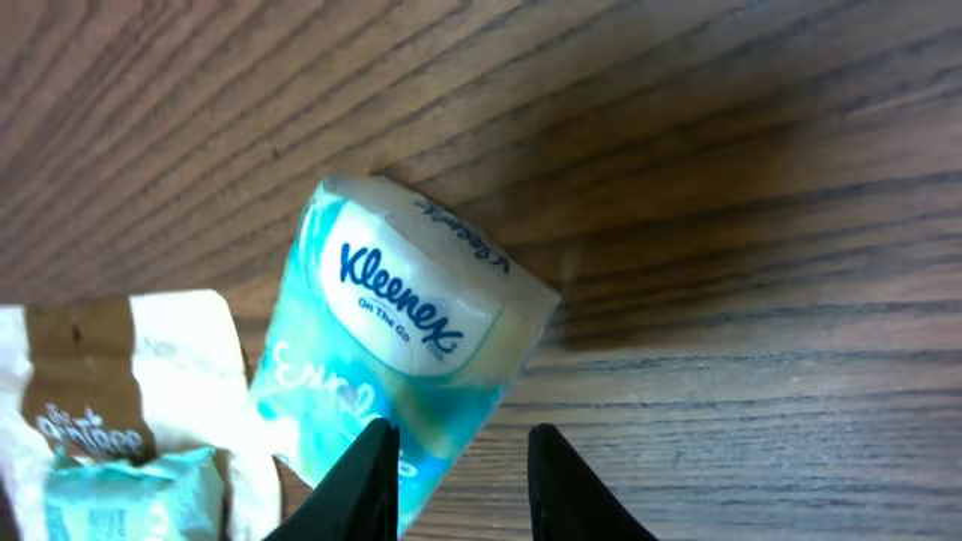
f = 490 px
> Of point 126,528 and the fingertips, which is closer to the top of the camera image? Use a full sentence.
The fingertips are nearer the top of the camera image than point 126,528.
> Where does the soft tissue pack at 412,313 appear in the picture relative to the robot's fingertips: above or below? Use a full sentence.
In the picture, the soft tissue pack at 412,313 is above the robot's fingertips.
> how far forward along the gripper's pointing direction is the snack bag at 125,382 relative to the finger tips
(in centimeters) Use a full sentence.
Along the gripper's pointing direction, the snack bag at 125,382 lies ahead of the fingertips by 6.3 centimeters.
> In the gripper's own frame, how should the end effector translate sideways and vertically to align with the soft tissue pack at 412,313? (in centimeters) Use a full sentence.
To center the soft tissue pack at 412,313 on the tool axis, the gripper moves 1.2 centimeters left and 2.5 centimeters up.
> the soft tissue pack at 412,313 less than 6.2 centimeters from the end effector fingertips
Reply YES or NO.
YES
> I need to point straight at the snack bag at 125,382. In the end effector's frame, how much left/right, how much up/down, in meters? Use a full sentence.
The alignment correction needed for the snack bag at 125,382 in the gripper's own frame is 0.122 meters left and 0.035 meters down.
